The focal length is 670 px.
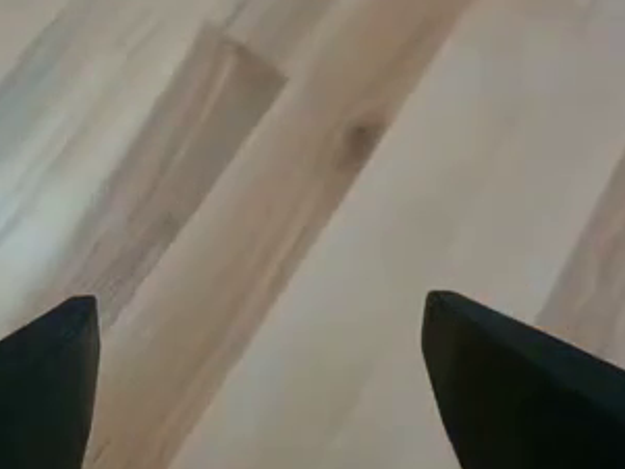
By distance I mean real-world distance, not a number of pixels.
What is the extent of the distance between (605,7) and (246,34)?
0.532 ft

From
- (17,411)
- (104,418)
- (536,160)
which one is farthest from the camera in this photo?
(536,160)

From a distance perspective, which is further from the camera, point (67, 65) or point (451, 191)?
point (451, 191)

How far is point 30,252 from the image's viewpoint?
0.228m

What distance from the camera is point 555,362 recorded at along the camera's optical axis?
8.5 cm

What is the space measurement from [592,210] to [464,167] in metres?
0.057

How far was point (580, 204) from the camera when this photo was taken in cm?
29.4

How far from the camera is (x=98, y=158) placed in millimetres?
241

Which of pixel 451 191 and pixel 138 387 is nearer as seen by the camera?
pixel 138 387

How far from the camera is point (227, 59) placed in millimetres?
261

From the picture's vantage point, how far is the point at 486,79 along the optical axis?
29.2cm

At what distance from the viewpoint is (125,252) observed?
0.782 ft

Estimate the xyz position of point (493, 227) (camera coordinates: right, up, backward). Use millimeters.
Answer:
(69, 3, -281)

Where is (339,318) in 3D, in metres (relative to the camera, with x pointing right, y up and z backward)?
(0.009, -0.031, -0.257)

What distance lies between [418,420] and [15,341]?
0.657 feet

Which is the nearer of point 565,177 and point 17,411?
point 17,411

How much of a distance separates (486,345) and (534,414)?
12 mm

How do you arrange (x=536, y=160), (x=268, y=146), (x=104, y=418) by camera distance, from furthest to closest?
(x=536, y=160) > (x=268, y=146) > (x=104, y=418)

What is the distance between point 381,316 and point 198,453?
0.084 m

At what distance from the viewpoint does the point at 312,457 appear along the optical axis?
24.6 cm

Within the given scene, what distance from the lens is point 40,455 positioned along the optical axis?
75 millimetres

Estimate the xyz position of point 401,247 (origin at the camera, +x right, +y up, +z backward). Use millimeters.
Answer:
(33, -5, -269)

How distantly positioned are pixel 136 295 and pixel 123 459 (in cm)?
5.7
